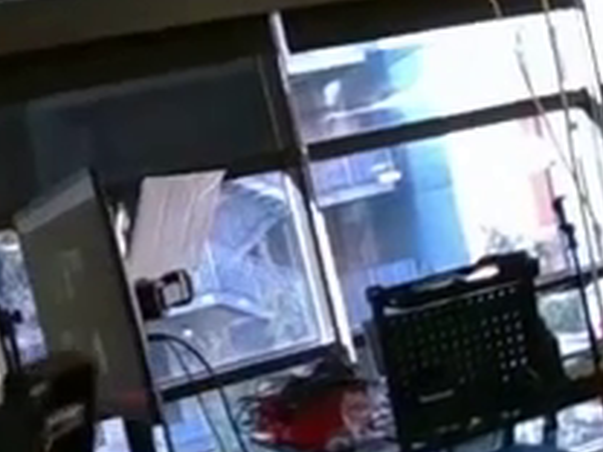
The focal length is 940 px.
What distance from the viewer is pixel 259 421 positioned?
3.00 metres

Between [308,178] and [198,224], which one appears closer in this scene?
[198,224]

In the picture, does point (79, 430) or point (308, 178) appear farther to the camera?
point (308, 178)

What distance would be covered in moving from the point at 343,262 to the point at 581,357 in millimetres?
1288

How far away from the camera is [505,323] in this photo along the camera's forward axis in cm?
256.4

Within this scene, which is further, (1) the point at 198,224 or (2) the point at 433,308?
(1) the point at 198,224

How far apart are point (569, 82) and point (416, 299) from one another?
2.17 meters

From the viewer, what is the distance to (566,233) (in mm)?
4036

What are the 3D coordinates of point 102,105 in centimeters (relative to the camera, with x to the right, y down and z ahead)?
(-78.0, -46.2, 368.2)

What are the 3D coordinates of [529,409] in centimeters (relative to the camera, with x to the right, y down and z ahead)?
(60.9, 50.3, 257.1)

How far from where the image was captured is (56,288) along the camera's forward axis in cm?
136.3

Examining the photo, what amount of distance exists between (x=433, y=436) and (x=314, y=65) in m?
1.94

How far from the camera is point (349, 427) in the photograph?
109.36 inches

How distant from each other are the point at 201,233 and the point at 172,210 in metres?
0.16

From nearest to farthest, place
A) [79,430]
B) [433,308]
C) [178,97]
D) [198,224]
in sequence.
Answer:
[79,430]
[433,308]
[198,224]
[178,97]

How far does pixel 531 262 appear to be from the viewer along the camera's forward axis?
261.4 centimetres

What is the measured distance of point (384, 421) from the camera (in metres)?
2.72

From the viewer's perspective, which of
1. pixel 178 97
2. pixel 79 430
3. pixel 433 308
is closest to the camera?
pixel 79 430

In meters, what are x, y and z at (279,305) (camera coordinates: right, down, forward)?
(-0.095, 0.327, 3.792)

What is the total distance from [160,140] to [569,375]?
1.86 metres

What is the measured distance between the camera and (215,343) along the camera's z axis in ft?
12.12

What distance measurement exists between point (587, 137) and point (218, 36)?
162.4cm

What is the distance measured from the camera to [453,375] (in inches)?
97.71
